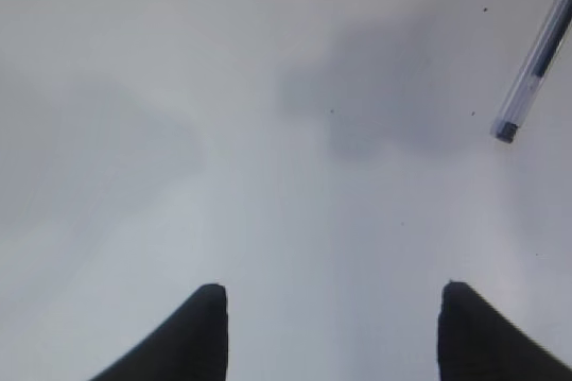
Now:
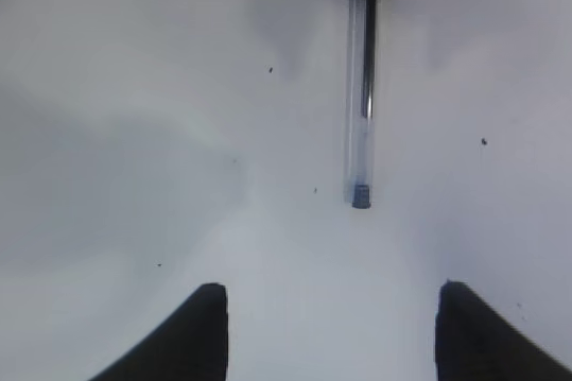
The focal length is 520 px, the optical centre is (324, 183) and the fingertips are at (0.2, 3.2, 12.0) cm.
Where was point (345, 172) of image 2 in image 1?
[502, 110]
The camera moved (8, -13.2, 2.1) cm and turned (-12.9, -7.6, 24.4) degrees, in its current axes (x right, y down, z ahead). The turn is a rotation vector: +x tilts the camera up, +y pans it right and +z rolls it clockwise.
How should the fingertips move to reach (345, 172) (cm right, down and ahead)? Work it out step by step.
Match in image 1: (502, 110)
Lens distortion: small
Without the rotation = (502, 110) rotated by (12.9, 7.6, -24.4) degrees = (519, -114)
Shift in y = -114 - 172 = -286 px
Pixels from centre = -114 - 183 = -297 px
Depth = (focal length * move down - pixels from centre * move ahead) / shift = (520 * (-13.2) - (-297) * 2.1) / (-286) = (-6864 - (-623.7)) / (-286) = -6240.3 / (-286) = 21.8 cm
Right of the camera = (x - centre x) * depth / focal length = (345 - 324) * 21.8 / 520 = 0.9 cm
Down from the camera = (y - centre y) * depth / focal length = (172 - 183) * 21.8 / 520 = -0.5 cm
Offset = (right, down, depth) - fingertips = (0.9, -0.5, 21.8) - (0.2, 3.2, 12.0) = (0.7, -3.7, 9.8) cm
Between the fingers? no
